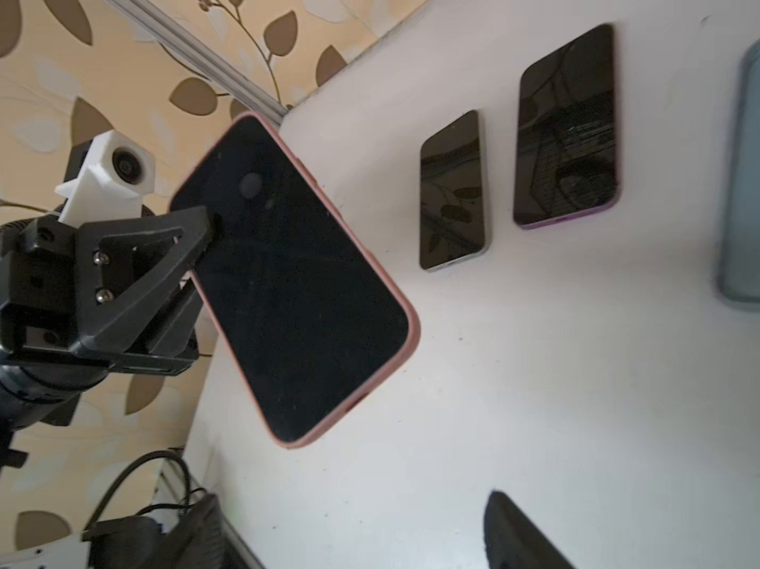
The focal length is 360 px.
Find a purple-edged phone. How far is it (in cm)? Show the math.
Position in the image: (565, 180)
Edges: (518, 126), (616, 126)
Size in the image = 616 − 518 = 98 px
Physical size ≈ 7.3 cm
Distance = focal length × physical size / size in the image = 360 × 7.3 / 98 = 26.8 cm
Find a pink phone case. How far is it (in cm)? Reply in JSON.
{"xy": [345, 406], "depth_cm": 13.2}
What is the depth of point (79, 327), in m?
0.17
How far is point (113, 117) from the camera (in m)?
0.66
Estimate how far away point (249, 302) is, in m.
0.16
